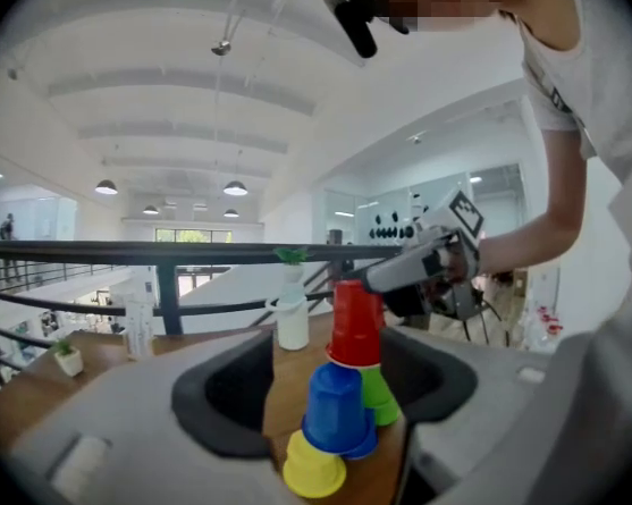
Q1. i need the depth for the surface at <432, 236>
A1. 17.6 centimeters

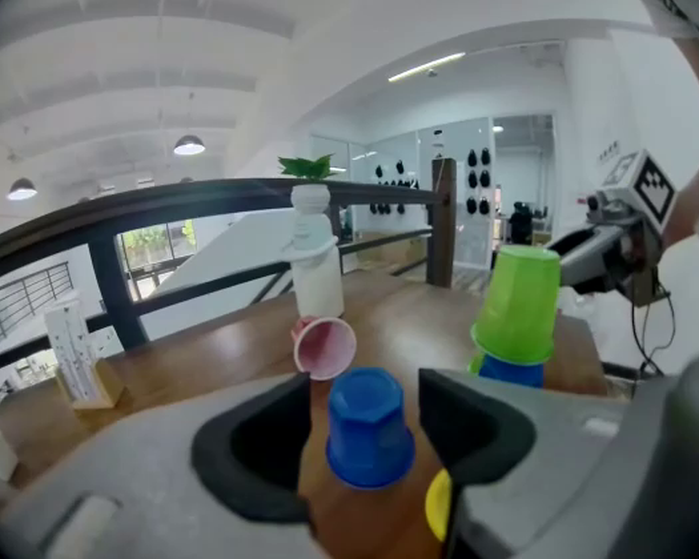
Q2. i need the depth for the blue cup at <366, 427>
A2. 8.1 centimeters

